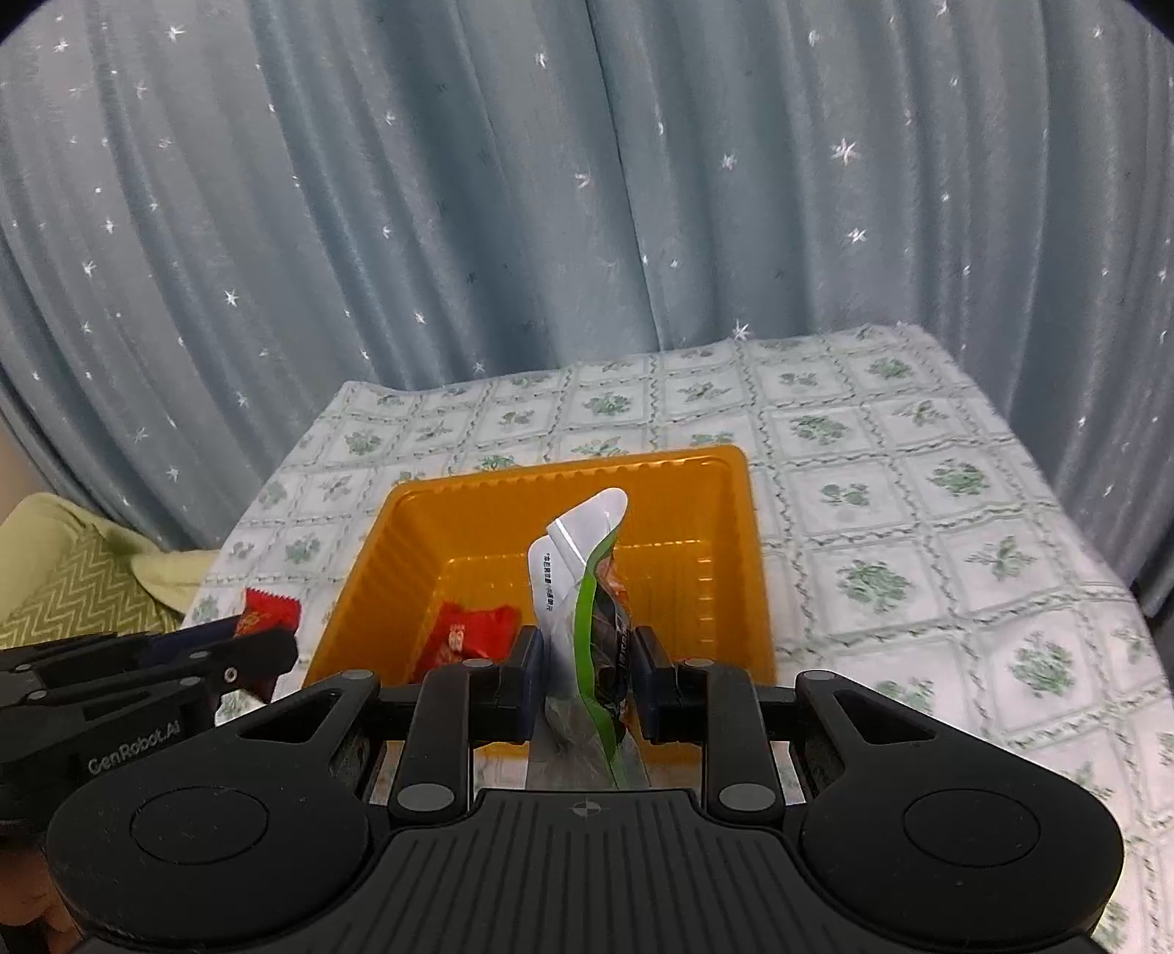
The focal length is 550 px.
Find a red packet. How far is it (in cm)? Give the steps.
Position in the image: (462, 634)
Edge pixels: (425, 644), (519, 620)
Span in pixels = √((519 - 425)² + (644 - 620)²) = 97 px
True span ≈ 6.7 cm
Depth = focal length · true span / span in pixels = 550 · 6.7 / 97 = 38.0 cm
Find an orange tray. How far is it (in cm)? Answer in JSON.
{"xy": [450, 538], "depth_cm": 43.2}
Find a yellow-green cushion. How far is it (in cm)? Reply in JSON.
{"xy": [124, 607], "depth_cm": 82.2}
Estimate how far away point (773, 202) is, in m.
0.544
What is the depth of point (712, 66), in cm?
43.9
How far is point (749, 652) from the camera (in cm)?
25.6
